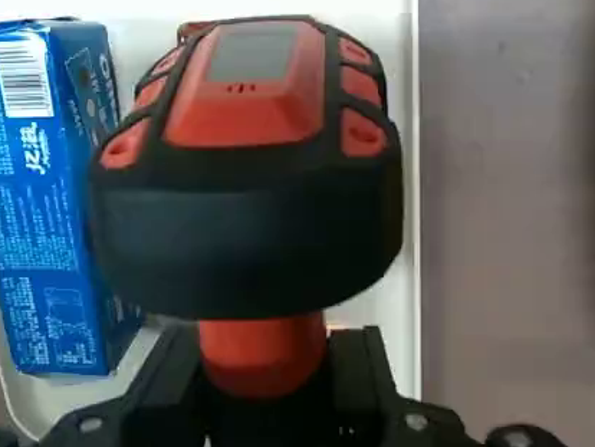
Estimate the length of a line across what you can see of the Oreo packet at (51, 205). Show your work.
Physical size ≈ 17.5 cm
Edges: (19, 20), (81, 374)
Size in the image = √((81 − 19)² + (374 − 20)²) = 359 px
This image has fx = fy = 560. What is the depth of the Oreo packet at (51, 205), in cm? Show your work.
Depth = focal length × physical size / size in the image = 560 × 17.5 / 359 = 27.3 cm
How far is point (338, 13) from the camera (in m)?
0.273
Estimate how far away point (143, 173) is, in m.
0.085
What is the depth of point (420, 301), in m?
0.312
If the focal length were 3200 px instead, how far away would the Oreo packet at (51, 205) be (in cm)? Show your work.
Depth = focal length × physical size / size in the image = 3200 × 17.5 / 359 = 156.0 cm
